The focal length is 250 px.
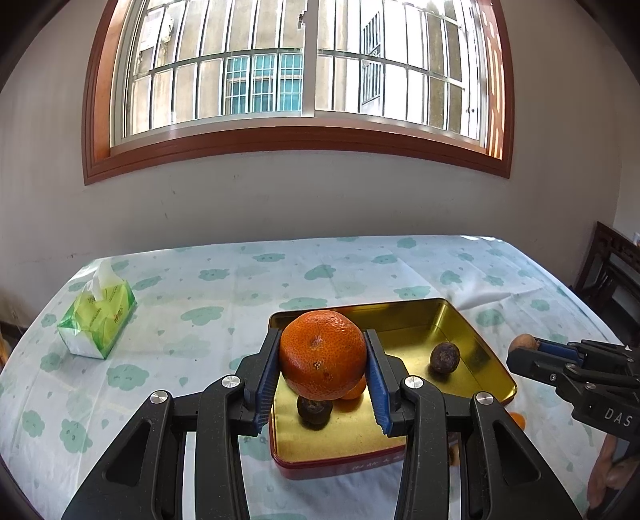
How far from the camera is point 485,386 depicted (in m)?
0.217

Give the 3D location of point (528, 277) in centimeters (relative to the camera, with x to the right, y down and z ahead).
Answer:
(53.0, 1.7, 46.5)

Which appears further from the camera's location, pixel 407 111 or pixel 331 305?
pixel 407 111

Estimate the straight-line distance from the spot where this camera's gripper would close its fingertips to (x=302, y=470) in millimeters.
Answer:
110

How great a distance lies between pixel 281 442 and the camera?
0.184 m

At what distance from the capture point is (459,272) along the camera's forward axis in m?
0.482

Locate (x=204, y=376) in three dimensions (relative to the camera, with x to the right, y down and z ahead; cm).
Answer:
(-13.5, 12.2, 24.2)

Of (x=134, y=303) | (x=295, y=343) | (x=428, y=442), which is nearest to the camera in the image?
(x=428, y=442)

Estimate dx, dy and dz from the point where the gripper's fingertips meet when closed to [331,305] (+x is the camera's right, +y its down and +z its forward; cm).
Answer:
(1.6, 1.8, 24.5)

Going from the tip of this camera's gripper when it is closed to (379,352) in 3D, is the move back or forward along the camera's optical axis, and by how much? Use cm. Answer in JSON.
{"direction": "back", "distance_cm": 3.1}

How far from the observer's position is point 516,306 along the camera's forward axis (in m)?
0.365

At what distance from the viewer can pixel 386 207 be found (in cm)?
71.3

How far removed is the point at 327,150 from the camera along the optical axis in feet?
1.990

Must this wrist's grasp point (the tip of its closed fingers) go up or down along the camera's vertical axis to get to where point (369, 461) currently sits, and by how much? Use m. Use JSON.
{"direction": "down", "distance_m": 0.110}

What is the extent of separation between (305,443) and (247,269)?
0.353 meters

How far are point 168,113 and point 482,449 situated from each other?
3.486 ft

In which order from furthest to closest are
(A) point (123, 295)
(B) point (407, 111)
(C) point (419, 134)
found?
(B) point (407, 111), (C) point (419, 134), (A) point (123, 295)

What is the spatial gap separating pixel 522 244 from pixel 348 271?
0.998 meters

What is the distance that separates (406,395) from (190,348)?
0.954 feet

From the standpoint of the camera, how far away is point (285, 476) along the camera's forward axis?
5.92 inches

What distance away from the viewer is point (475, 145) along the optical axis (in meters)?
0.740

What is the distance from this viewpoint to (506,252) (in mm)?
588

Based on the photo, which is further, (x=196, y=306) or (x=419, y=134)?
(x=419, y=134)

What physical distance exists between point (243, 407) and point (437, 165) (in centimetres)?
81.2

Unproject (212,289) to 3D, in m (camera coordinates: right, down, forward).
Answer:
(-0.190, 0.033, 0.398)

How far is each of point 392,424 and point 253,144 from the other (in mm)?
663

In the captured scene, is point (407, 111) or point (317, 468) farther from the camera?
point (407, 111)
